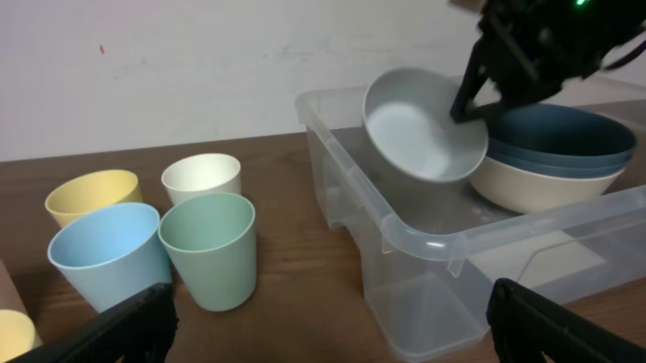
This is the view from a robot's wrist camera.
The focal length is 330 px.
Operator: If a divider is placed between the yellow cup seen at (104, 188) and the pale green cup seen at (207, 226), on which side of it in the image does the yellow cup seen at (104, 188) end up, right or left?
Robot: left
Operator: Does nudging the yellow cup seen at (104, 188) on its left side, as the camera sees it, move it farther or closer, relative to the pale green cup seen at (207, 226)?
Robot: closer
